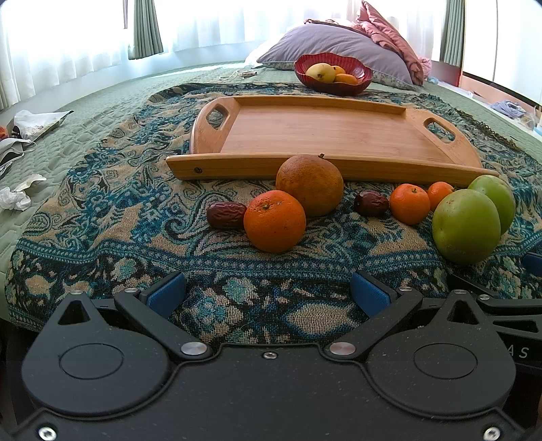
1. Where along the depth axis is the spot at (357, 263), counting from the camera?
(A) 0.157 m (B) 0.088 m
(A) 0.157 m
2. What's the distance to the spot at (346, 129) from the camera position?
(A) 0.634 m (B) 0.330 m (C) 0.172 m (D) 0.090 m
(B) 0.330 m
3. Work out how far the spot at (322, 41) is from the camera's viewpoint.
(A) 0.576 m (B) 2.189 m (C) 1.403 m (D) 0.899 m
(D) 0.899 m
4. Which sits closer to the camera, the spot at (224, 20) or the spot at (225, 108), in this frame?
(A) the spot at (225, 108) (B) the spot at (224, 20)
(A) the spot at (225, 108)
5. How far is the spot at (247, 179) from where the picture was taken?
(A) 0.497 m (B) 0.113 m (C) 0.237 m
(C) 0.237 m
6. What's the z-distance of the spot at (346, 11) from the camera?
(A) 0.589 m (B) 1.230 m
(B) 1.230 m
